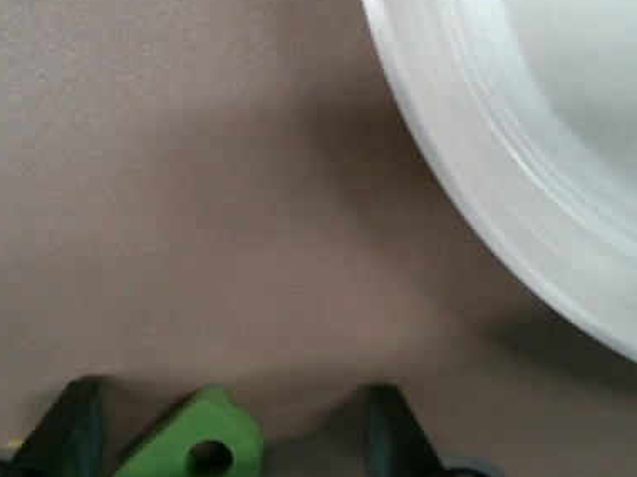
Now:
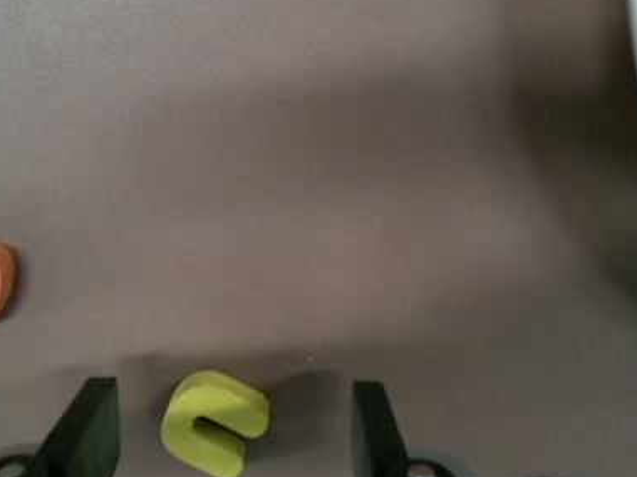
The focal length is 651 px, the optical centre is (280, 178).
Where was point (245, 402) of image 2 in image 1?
hidden
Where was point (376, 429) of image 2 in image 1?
on the gripper
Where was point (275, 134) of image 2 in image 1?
[60, 181]
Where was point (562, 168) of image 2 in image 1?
[371, 191]
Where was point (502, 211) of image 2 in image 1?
[312, 244]
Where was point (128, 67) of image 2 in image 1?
out of view
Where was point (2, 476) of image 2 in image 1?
on the gripper
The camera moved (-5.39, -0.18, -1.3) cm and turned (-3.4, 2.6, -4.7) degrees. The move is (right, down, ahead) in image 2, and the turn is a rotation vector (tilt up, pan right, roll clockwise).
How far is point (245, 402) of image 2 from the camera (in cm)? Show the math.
In image 1: hidden, so can't triangulate
Depth ~ 16.0 cm
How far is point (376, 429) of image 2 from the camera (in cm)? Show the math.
In image 1: it moves with the camera, so can't triangulate
Depth ~ 13.1 cm
